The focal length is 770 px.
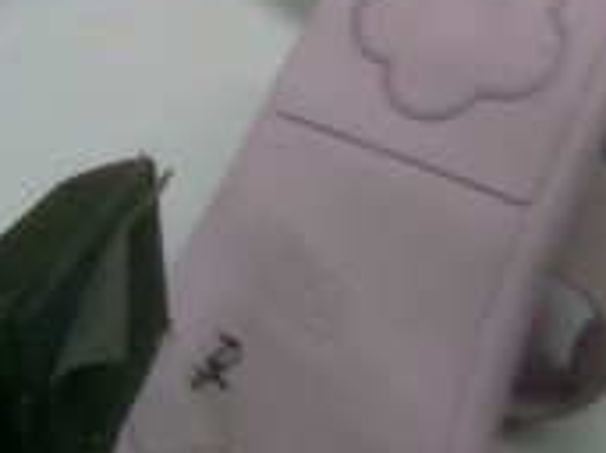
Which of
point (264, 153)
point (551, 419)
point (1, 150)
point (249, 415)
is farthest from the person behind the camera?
point (1, 150)

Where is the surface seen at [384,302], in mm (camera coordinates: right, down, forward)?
(13, 12, 122)

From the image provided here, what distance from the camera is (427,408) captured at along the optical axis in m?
0.115

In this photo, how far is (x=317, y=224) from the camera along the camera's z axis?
0.130m

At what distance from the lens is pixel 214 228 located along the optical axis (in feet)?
0.439

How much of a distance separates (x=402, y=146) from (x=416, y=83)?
1.2 cm

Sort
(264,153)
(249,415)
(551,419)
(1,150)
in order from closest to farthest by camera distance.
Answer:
1. (249,415)
2. (264,153)
3. (551,419)
4. (1,150)

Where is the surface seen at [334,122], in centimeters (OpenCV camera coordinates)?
(0.6, -1.8, 13.3)

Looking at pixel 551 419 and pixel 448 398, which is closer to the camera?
pixel 448 398

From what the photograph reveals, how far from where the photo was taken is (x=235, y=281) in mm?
123

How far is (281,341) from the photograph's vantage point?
12.6cm

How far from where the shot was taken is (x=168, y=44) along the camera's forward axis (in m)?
0.210

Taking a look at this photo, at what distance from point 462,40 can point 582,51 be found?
0.066ft

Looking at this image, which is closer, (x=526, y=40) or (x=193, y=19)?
(x=526, y=40)

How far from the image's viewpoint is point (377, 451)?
0.116 meters

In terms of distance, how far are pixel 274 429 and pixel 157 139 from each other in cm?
9.7

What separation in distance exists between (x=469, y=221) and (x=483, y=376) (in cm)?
2.4

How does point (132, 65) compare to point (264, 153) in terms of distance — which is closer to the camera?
point (264, 153)

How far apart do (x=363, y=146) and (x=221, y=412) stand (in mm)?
50

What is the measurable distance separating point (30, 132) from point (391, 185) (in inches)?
4.35

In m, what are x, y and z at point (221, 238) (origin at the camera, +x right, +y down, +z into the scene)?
(-0.013, 0.002, 0.131)

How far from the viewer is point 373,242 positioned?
0.125 meters

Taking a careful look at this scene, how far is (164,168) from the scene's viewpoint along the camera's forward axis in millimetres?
192
